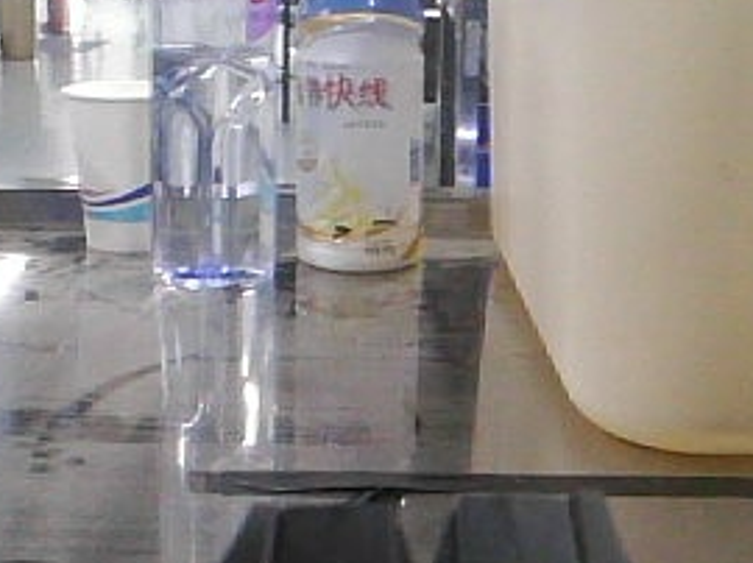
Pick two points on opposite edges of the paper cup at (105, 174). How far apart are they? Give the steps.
Physical span ≈ 8.5 cm
Edges: (105, 82), (105, 249)
Apparent span = 249 − 82 = 167 px
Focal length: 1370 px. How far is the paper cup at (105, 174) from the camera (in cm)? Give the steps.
Depth = focal length × physical span / apparent span = 1370 × 8.5 / 167 = 69.7 cm
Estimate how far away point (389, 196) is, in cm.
67.1
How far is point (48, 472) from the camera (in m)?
0.430
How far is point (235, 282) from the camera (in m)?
0.643
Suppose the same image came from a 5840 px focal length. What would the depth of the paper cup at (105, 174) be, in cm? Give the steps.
Depth = focal length × physical span / apparent span = 5840 × 8.5 / 167 = 297.2 cm
